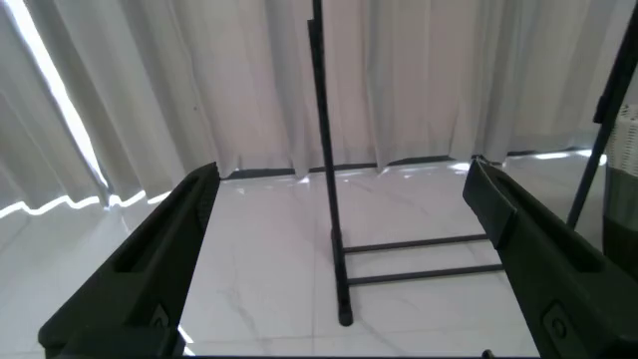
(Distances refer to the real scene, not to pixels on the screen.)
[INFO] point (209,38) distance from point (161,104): 33.6 centimetres
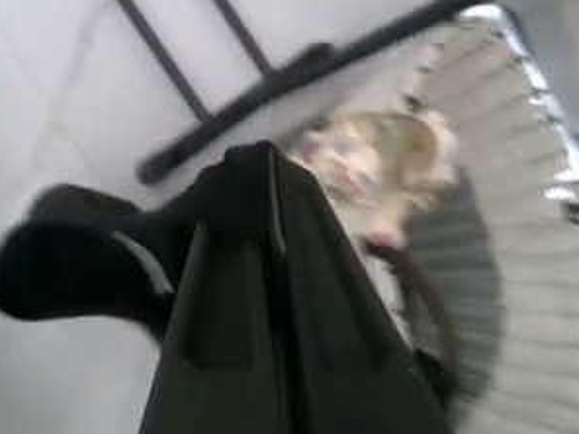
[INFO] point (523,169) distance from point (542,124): 6.3 centimetres
